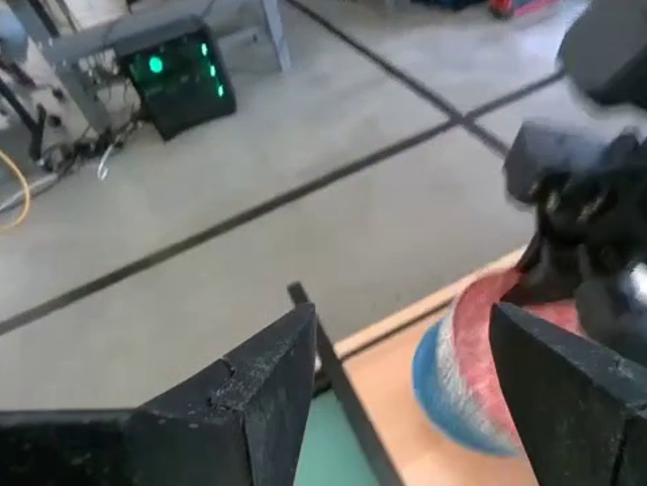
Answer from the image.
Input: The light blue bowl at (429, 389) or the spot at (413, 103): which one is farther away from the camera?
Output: The spot at (413, 103)
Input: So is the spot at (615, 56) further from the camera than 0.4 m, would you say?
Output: No
